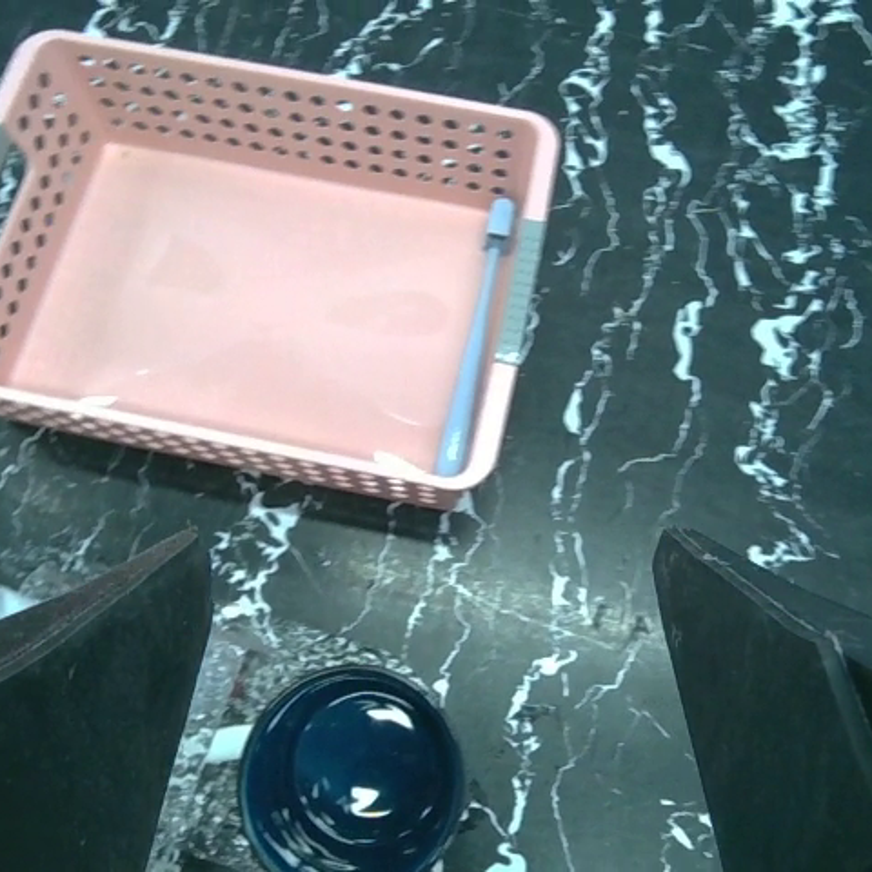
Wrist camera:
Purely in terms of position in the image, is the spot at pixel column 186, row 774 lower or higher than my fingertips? lower
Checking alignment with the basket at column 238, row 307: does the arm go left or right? left
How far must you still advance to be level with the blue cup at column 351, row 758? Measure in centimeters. 4.5 centimeters
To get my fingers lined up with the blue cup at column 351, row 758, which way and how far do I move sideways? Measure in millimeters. 37 millimeters to the left
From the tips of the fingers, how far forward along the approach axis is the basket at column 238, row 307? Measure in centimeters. 27.9 centimeters
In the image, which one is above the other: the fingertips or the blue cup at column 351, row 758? the fingertips
